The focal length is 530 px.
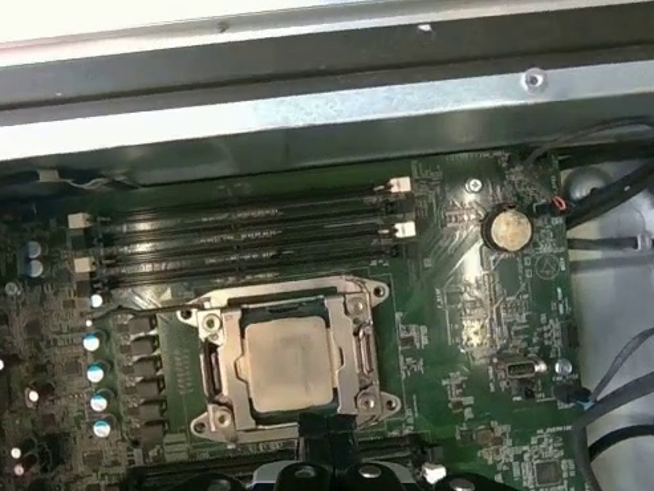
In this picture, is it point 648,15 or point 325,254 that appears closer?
point 648,15

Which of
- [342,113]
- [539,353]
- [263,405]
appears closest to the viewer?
[342,113]

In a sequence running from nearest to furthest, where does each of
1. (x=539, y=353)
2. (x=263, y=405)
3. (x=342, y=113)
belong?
1. (x=342, y=113)
2. (x=263, y=405)
3. (x=539, y=353)

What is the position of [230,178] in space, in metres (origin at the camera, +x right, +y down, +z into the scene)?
(-0.047, -0.032, 0.251)

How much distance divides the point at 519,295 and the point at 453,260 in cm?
3.7

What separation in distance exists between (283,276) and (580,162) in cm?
16.6

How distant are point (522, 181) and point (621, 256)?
0.242ft

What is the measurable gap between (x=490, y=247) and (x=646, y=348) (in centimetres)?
10.6

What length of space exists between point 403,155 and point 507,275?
7.8 cm

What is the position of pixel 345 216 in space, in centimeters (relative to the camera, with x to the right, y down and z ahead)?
(0.9, -1.4, 25.4)

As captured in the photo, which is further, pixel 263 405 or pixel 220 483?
pixel 263 405

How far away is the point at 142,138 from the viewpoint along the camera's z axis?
10.3 centimetres

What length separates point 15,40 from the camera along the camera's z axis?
0.265 m

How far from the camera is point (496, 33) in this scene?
4.24 inches

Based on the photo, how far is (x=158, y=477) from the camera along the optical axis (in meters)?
0.250

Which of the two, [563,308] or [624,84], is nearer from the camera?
[624,84]

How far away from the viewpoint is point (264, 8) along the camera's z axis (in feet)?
0.908

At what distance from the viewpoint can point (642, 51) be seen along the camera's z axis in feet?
0.368

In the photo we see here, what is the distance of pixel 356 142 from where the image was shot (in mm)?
208

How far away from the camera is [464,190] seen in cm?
26.3

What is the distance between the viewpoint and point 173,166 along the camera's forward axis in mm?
235

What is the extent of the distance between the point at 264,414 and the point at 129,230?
4.32 inches

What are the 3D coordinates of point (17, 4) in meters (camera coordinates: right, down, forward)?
(-0.164, -0.128, 0.264)
